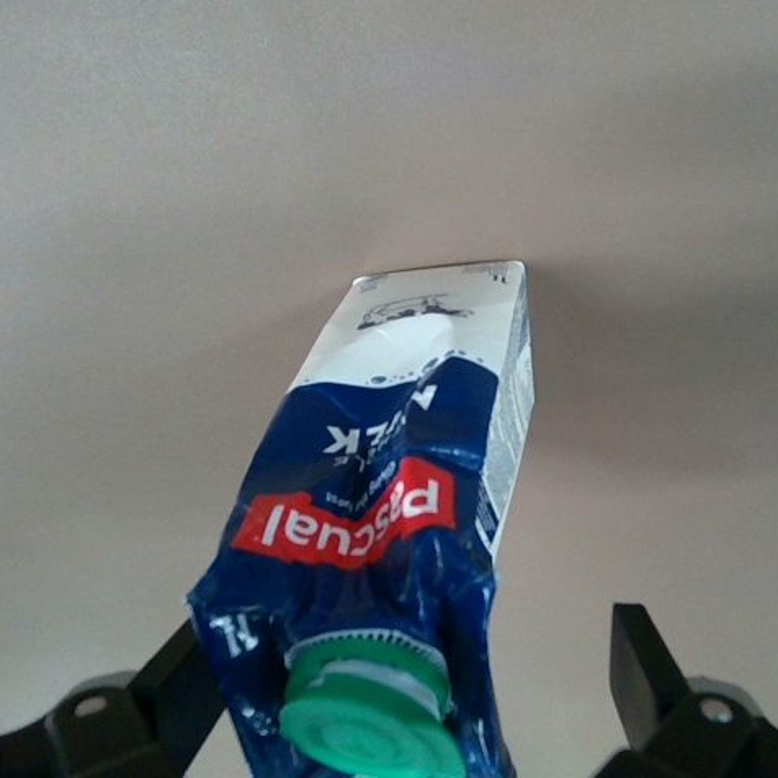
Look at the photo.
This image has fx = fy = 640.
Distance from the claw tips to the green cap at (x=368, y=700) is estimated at 6.0 centimeters.
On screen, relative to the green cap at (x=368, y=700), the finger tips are higher.
